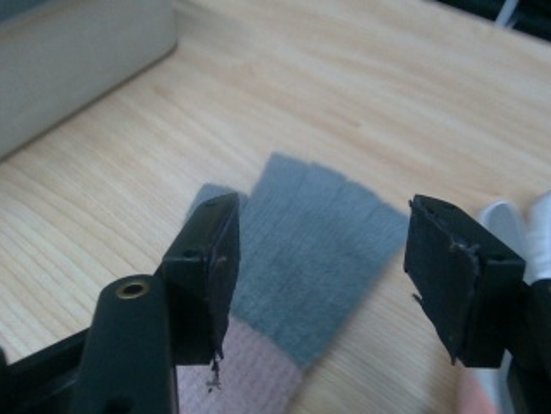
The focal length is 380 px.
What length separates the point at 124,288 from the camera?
7.0cm

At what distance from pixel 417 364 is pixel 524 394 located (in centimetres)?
11.7

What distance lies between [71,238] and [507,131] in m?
0.29

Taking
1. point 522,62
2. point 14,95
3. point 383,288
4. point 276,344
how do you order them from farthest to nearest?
point 522,62 > point 14,95 > point 383,288 > point 276,344

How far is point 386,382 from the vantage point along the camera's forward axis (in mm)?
166

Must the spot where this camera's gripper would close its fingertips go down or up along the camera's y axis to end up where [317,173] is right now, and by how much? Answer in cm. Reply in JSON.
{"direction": "up", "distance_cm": 2.6}

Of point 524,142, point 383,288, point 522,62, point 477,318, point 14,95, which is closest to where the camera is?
point 477,318

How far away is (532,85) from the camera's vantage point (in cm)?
28.3

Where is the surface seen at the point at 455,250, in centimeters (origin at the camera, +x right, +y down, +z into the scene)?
(3.8, 0.9, 7.8)

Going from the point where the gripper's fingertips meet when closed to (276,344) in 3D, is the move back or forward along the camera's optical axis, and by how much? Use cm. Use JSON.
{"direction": "forward", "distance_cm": 5.3}

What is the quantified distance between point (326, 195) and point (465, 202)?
8.6 centimetres

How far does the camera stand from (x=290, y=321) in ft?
0.56

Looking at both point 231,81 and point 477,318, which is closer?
point 477,318

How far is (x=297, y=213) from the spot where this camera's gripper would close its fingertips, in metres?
0.09

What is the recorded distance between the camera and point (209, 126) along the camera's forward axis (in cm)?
25.6

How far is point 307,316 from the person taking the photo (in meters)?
0.17

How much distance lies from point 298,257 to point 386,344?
5.8 cm

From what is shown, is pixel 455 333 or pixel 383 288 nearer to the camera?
pixel 455 333

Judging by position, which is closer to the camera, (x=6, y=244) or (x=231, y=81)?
(x=6, y=244)

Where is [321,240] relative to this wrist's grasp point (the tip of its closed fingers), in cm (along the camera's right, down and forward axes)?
(1.2, 1.1, 8.3)

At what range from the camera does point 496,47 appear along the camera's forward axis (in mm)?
311

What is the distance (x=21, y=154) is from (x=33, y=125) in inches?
0.80

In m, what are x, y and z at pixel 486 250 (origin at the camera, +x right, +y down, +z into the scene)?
(0.041, 0.009, 0.072)

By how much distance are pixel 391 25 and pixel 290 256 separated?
25.3 centimetres

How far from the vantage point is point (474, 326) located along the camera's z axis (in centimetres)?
7.4

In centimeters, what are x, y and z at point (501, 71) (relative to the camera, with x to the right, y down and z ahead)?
(18.2, -10.8, 29.2)

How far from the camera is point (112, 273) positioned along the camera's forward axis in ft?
0.64
